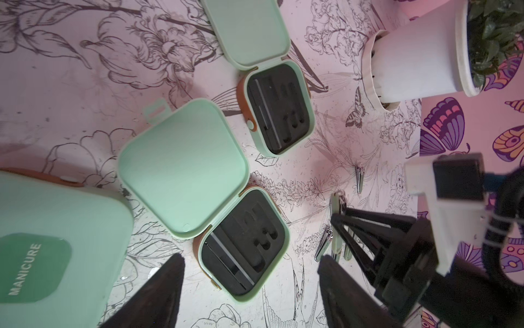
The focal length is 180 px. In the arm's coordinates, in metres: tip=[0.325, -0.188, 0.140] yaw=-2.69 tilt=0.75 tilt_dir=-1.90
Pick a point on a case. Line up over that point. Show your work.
Case: at (184, 167)
Going straight down, the gripper lands at: (194, 218)
Offset right in the picture ~ -0.011 m
Offset up in the picture ~ 0.048 m
Picture right, in the arm's axes = (cos(yaw), sin(yaw)) = (cos(-2.69), sin(-2.69)) = (-0.900, -0.436)
Picture up, in the arm's axes = (-sin(yaw), cos(yaw)) = (0.436, -0.900)
Move = offset right * picture right + offset up * picture up = -0.011 * (-0.900, -0.436) + 0.048 * (0.436, -0.900) = (0.031, -0.038) m
Goal = tip + move = (0.325, -0.188) + (0.031, -0.038) = (0.356, -0.226) m
Distance to move = sqrt(0.031**2 + (-0.038)**2) = 0.049 m
Lined up before the move (within 0.02 m)? 0.049 >= 0.02, so no
